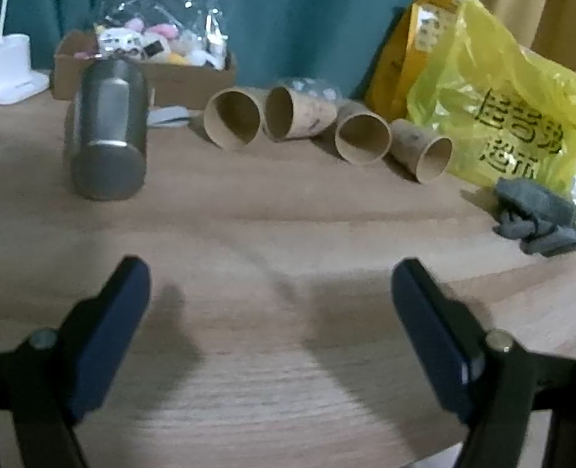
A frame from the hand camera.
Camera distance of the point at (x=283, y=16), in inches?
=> 21.8 inches
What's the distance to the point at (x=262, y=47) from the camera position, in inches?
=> 22.9 inches
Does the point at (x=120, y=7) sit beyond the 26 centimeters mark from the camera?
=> yep
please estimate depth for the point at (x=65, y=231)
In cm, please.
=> 27.7 centimeters
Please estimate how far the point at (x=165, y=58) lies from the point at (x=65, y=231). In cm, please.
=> 28.0 centimeters
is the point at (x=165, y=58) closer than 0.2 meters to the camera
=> nope
